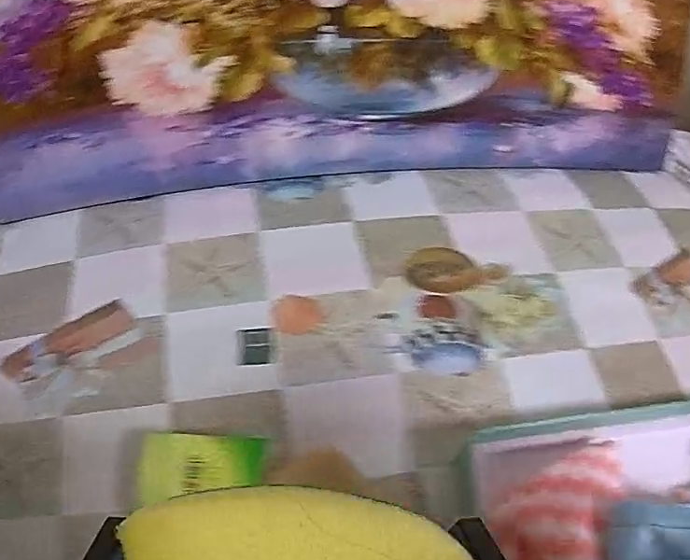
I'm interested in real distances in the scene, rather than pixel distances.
* **point-to-point distance the spot at (x=6, y=543)–the spot at (x=337, y=487):** 7.4 in.
* **camera-to-green packet distance:** 10.4 in.
* **the spot at (x=153, y=424) depth estimate:** 11.9 in.
